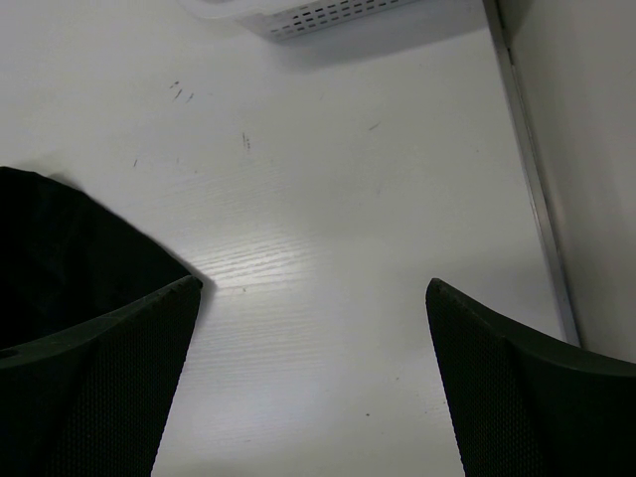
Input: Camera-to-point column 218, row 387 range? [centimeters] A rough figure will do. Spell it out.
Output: thirty-six centimetres
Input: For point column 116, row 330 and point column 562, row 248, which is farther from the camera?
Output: point column 562, row 248
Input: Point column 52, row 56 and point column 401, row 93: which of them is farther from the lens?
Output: point column 52, row 56
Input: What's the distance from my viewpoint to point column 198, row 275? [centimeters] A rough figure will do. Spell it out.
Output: thirty-seven centimetres
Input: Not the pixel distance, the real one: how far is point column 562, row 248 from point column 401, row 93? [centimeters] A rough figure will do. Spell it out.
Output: twenty centimetres
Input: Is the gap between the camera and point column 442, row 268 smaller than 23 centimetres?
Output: no
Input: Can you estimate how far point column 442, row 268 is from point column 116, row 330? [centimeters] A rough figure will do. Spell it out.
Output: twenty-eight centimetres
